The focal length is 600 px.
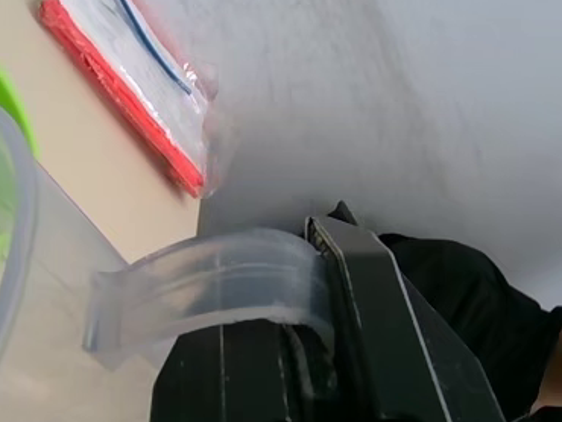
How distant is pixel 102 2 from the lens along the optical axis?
1.900 ft

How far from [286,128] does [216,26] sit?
0.162 meters

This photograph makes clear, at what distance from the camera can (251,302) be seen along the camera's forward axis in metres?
0.067

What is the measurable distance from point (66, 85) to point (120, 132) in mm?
75

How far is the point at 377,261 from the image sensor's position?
75 millimetres

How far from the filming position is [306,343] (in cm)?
6.6

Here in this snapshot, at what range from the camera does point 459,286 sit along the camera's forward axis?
2.636 ft

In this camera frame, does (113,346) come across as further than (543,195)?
No

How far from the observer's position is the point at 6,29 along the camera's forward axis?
0.465 meters

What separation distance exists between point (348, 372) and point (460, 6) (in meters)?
0.696

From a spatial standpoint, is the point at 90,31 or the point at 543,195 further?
the point at 543,195

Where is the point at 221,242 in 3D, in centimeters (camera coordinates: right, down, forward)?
(-0.8, 0.4, 7.5)

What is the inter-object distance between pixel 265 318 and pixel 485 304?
810 millimetres

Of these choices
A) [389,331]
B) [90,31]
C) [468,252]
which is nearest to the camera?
[389,331]

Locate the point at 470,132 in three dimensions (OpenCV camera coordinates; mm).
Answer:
(244, -100, 799)

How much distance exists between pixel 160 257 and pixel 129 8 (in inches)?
24.01

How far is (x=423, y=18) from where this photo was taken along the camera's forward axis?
0.699m

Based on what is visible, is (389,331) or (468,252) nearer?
(389,331)

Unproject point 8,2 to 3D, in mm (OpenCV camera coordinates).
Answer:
(-223, -170, 486)

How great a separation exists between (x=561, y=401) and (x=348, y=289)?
0.904 m

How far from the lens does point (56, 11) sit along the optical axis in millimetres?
502

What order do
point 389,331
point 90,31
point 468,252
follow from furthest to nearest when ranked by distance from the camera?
1. point 468,252
2. point 90,31
3. point 389,331

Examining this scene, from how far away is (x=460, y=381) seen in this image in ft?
0.204
